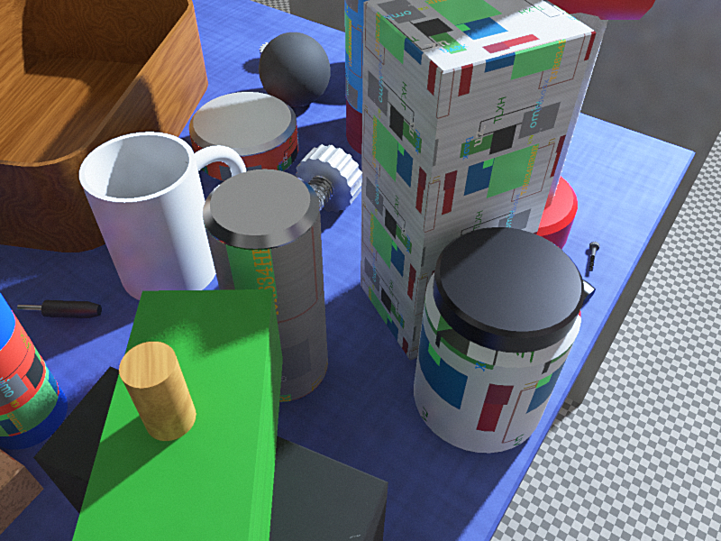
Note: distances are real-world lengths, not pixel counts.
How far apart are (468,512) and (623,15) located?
268 mm

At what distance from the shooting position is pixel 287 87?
0.53 metres

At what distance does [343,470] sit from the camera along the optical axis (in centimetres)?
25.9

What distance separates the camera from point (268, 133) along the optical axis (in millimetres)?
486

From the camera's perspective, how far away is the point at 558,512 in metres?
0.99

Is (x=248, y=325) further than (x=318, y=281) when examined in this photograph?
No

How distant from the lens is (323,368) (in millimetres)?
367

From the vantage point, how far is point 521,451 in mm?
348

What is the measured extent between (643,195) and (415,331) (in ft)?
0.81

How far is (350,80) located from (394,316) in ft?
0.67

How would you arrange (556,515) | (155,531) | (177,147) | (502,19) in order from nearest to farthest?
(155,531) < (502,19) < (177,147) < (556,515)

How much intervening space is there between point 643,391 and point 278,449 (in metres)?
1.04

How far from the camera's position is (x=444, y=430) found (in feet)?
1.11

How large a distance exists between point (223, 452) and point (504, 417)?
0.511ft

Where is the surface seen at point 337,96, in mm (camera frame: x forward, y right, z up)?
(585, -21, 161)

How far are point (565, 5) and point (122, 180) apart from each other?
0.28 meters

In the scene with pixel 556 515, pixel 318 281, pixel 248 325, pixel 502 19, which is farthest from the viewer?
pixel 556 515

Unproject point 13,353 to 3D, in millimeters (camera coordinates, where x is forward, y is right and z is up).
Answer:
(307, -168, -40)

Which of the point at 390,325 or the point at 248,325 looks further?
the point at 390,325

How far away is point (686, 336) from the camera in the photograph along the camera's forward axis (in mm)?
1219

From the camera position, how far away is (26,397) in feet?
1.06

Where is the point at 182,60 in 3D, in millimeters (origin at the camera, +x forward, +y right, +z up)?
(530, -149, 176)

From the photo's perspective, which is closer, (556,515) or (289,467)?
(289,467)
